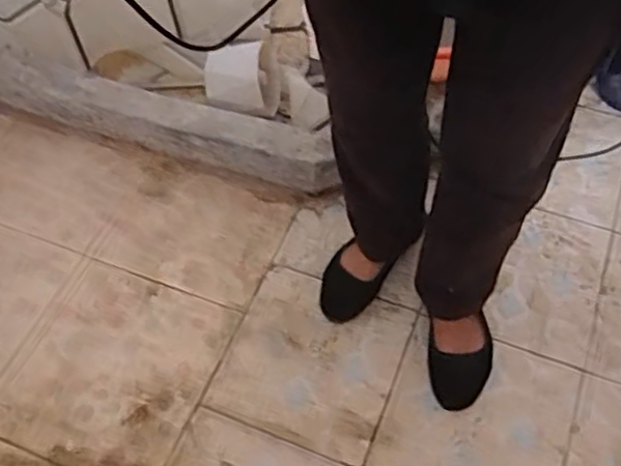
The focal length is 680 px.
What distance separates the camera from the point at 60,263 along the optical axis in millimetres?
1134

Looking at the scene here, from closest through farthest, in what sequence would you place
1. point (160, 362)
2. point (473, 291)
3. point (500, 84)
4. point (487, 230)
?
1. point (500, 84)
2. point (487, 230)
3. point (473, 291)
4. point (160, 362)

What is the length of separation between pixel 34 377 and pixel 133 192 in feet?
1.124

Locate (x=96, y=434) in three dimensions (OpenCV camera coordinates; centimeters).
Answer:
(-30.0, 28.3, 97.6)

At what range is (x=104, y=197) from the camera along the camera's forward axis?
119.3 cm

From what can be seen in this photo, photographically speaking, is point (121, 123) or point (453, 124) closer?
point (453, 124)

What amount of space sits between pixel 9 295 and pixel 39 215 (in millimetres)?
153

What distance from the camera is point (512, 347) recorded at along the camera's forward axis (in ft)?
3.233

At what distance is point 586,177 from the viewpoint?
112.6 centimetres

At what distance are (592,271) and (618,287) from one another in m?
0.043

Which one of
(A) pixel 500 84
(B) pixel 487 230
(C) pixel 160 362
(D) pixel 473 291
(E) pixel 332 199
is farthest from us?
(E) pixel 332 199

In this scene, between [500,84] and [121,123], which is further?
[121,123]

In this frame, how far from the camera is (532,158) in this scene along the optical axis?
2.187ft

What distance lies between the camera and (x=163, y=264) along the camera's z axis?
3.657 feet

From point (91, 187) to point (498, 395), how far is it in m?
0.762

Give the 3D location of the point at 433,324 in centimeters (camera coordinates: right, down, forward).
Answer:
(17.8, 13.2, 97.5)

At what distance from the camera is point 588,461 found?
901 millimetres

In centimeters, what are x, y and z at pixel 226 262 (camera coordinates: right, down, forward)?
(-13.6, 4.8, 110.8)

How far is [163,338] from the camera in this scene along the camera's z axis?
104.3cm

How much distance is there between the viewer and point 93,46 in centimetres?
115.2

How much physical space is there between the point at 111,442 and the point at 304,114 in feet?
2.034

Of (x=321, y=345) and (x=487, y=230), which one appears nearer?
(x=487, y=230)

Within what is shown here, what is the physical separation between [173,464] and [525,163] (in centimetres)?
62.2
